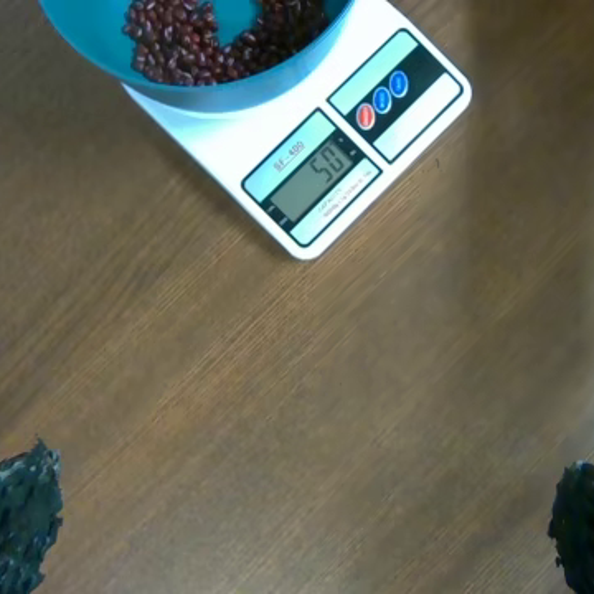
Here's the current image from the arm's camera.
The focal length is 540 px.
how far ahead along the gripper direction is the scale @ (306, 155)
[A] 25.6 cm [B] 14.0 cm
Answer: A
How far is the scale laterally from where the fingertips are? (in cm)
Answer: Left by 0.6 cm.
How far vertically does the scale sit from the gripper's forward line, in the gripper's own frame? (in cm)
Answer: Up by 0.7 cm.
